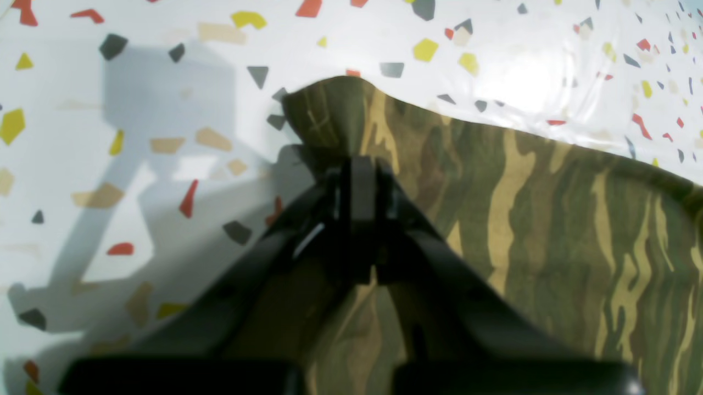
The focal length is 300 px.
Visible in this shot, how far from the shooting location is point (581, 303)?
16.2 cm

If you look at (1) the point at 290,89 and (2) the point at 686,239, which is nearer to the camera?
(1) the point at 290,89

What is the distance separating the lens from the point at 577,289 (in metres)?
0.16

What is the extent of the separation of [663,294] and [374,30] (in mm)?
229

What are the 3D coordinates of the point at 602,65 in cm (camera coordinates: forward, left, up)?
(18.1, -15.1, 8.3)

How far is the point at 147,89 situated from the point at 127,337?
0.308 feet

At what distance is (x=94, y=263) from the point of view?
4.19 inches

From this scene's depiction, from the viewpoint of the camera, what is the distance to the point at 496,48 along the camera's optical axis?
0.526 feet

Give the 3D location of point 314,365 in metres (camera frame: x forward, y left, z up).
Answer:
(0.120, 0.017, -0.066)

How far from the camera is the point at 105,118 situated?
0.365 feet

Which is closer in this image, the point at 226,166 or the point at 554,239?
the point at 226,166

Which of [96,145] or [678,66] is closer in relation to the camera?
[96,145]

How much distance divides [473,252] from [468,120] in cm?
6.6

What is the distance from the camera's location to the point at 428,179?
14.2 cm

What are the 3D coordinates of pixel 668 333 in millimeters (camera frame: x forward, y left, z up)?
(178, -190, -81)

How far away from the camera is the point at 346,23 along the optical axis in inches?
5.44

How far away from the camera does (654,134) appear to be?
0.621 ft

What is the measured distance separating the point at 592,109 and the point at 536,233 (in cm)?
8.6

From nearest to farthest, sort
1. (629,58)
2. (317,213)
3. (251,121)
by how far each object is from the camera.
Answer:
(317,213) < (251,121) < (629,58)

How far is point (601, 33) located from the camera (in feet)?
0.60

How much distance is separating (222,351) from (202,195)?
8.1cm

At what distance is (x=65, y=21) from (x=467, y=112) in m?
0.17

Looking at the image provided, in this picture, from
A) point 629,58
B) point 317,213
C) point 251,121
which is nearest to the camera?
point 317,213
